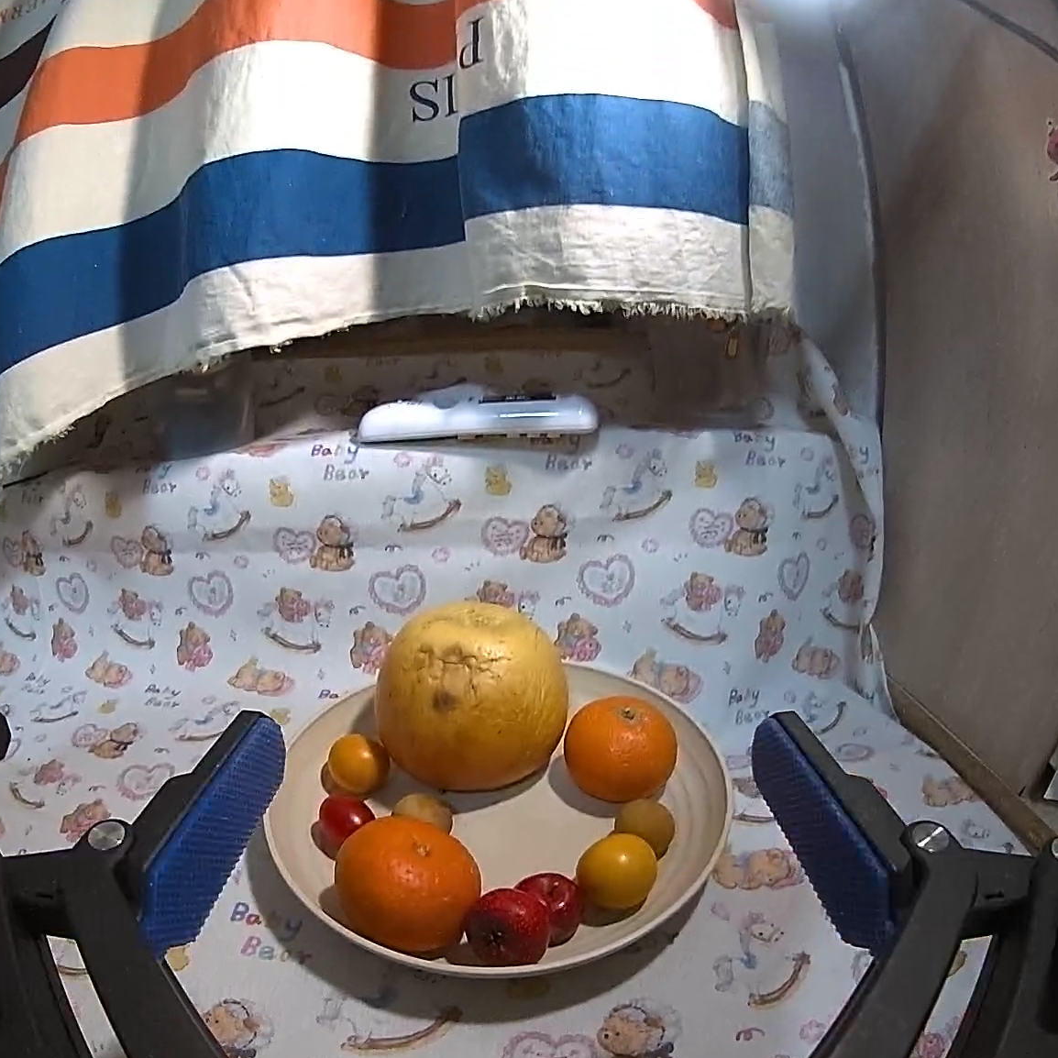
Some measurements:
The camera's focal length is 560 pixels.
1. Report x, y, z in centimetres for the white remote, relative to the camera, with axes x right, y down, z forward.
[-2.3, -7.3, 31.0]
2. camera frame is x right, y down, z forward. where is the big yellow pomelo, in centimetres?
[-1.9, 5.7, 21.1]
